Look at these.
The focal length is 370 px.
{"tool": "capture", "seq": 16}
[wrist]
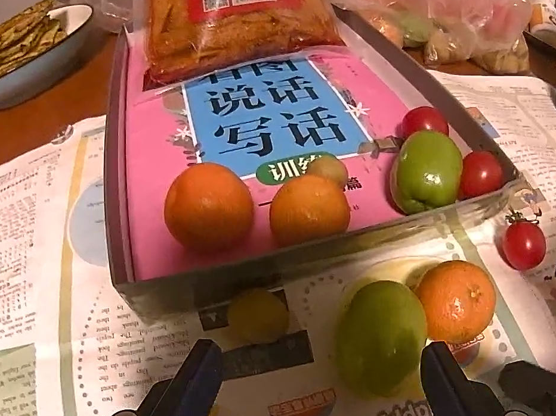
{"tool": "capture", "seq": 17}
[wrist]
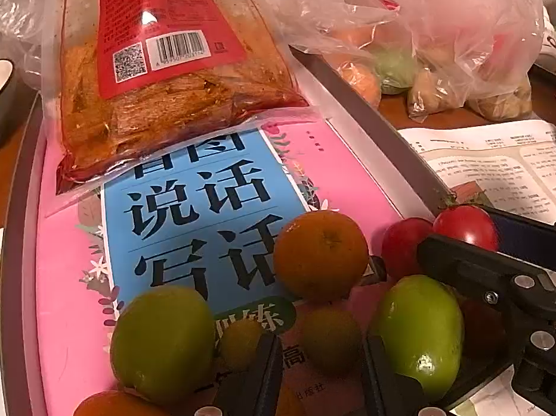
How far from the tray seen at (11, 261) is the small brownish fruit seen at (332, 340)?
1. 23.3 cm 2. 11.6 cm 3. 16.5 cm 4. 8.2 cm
3
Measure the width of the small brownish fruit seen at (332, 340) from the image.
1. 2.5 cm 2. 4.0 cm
1
